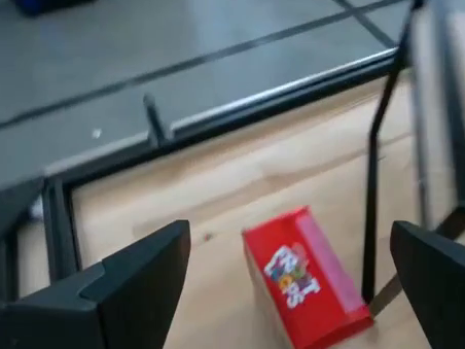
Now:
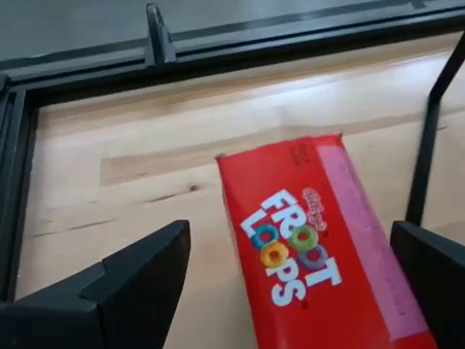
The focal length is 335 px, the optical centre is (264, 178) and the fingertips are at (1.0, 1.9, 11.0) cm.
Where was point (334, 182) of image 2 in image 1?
[309, 237]
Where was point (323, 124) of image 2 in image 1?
[295, 169]
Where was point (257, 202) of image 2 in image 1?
[270, 255]
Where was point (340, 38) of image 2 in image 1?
[295, 99]
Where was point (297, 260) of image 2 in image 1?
[297, 282]
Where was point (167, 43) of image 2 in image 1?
[164, 124]
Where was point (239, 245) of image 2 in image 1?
[265, 281]
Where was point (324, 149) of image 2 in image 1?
[300, 219]
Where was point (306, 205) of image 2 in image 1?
[296, 252]
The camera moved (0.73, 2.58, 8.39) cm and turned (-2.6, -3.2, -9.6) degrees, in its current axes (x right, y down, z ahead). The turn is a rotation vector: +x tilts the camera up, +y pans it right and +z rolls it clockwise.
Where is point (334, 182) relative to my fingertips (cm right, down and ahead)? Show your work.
Same point in image 1: (309, 237)
Lens distortion: small
Corrected for the turn = (309, 237) rotated by (2.6, 3.2, 9.6) degrees = (318, 230)
Disparity in y = 230 - 182 = 48 px
Pixels from centre = 230 - 178 = 52 px
Depth = (focal length × move down - pixels from centre × move ahead) / disparity = (335 × 2.58 - 52 × 8.39) / 48 = (864.3 - 436.28) / 48 = 428.02 / 48 = 8.9 cm
Right of the camera = (x - centre x) × depth / focal length = (334 - 264) × 8.9 / 335 = 1.9 cm
Down from the camera = (y - centre y) × depth / focal length = (182 - 178) × 8.9 / 335 = 0.1 cm
Offset = (right, down, depth) - fingertips = (1.9, 0.1, 8.9) - (1.0, 1.9, 11.0) = (0.9, -1.8, -2.1) cm
Between the fingers? no
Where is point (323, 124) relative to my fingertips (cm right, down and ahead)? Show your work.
Same point in image 1: (295, 169)
Lens distortion: small
Corrected for the turn = (295, 169) rotated by (2.6, 3.2, 9.6) degrees = (316, 161)
Disparity in y = 161 - 124 = 37 px
Pixels from centre = 161 - 178 = -17 px
Depth = (focal length × move down - pixels from centre × move ahead) / disparity = (335 × 2.58 - (-17) × 8.39) / 37 = (864.3 - (-142.63)) / 37 = 1006.93 / 37 = 27.2 cm
Right of the camera = (x - centre x) × depth / focal length = (323 - 264) × 27.2 / 335 = 4.8 cm
Down from the camera = (y - centre y) × depth / focal length = (124 - 178) × 27.2 / 335 = -4.4 cm
Offset = (right, down, depth) - fingertips = (4.8, -4.4, 27.2) - (1.0, 1.9, 11.0) = (3.8, -6.3, 16.2) cm
Between the fingers? no
